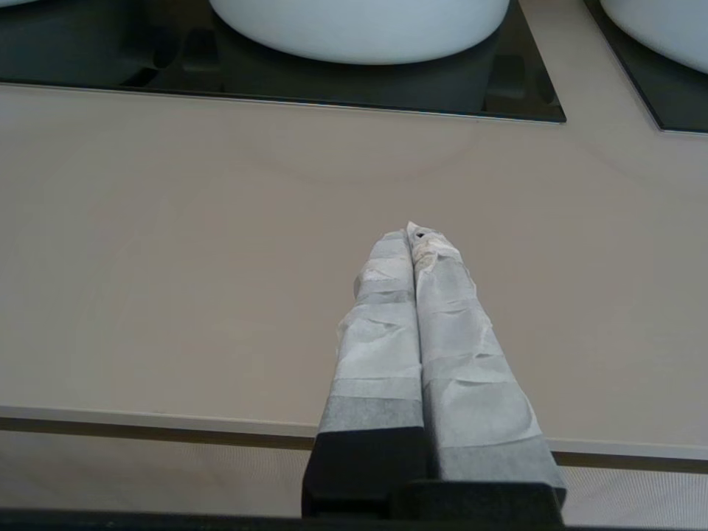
depth reading for pixel 215,347	25.3 centimeters.
distance from camera to pixel 563,260	29.6 centimeters.
pixel 5,410 camera distance	23.1 centimeters.
estimated depth of pixel 669,436	22.6 centimeters.
estimated depth of pixel 259,453	22.8 centimeters.
depth at pixel 382,54	41.4 centimeters.
